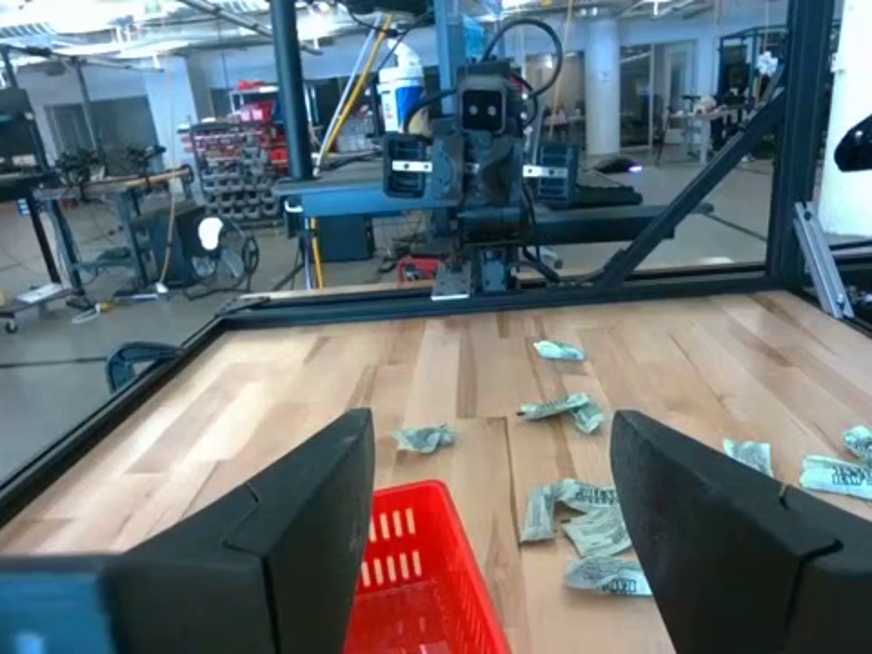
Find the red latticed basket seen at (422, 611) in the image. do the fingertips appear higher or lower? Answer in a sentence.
The fingertips are higher in the image.

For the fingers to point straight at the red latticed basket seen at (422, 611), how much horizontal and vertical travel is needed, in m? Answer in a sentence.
The move is 0.019 m to the left and 0.154 m down.

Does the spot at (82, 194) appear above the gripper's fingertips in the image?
Yes.

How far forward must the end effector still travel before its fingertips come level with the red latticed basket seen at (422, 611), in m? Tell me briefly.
About 0.110 m, forward only.

